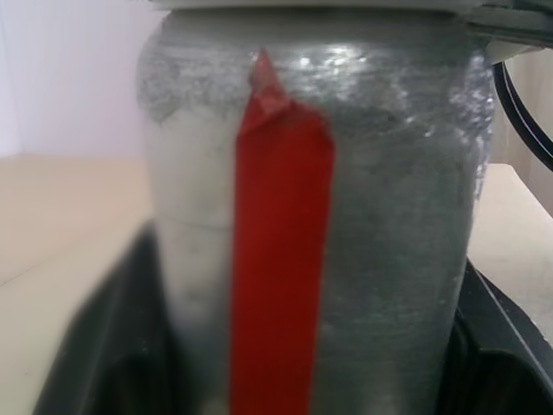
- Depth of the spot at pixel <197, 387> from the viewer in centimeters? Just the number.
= 6.3
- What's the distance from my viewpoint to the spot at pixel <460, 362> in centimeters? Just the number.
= 6.4
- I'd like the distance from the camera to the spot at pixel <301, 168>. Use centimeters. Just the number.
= 5.7
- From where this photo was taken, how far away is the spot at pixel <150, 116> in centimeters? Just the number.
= 5.9
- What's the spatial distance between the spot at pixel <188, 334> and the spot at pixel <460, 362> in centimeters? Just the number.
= 3.6
